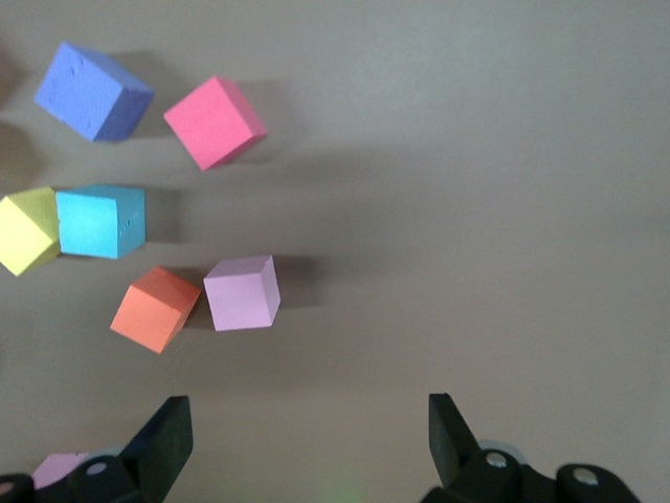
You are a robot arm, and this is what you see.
farther object (the orange cube located at (157, 304) | the blue cube located at (87, 89)) = the orange cube
estimated width of the pink cube located at (241, 287) = 73 mm
measured depth of the yellow cube located at (28, 217) = 394 mm
